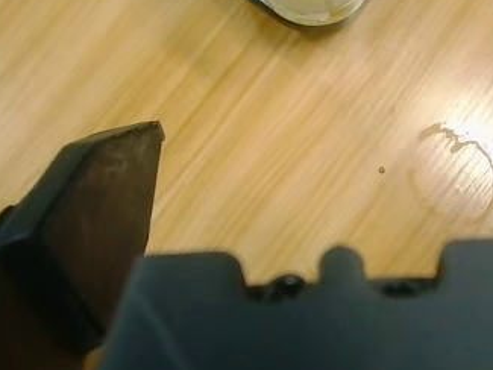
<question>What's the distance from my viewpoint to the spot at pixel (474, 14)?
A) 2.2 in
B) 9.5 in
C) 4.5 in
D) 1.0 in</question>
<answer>B</answer>
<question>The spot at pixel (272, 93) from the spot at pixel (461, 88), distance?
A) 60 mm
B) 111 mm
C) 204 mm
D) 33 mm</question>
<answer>B</answer>
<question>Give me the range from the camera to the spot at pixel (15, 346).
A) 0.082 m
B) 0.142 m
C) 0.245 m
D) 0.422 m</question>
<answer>A</answer>
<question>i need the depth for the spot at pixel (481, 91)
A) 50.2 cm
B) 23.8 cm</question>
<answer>B</answer>
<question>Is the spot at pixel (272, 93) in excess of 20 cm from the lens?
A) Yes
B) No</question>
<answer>A</answer>
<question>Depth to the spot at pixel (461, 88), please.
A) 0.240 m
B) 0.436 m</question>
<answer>A</answer>
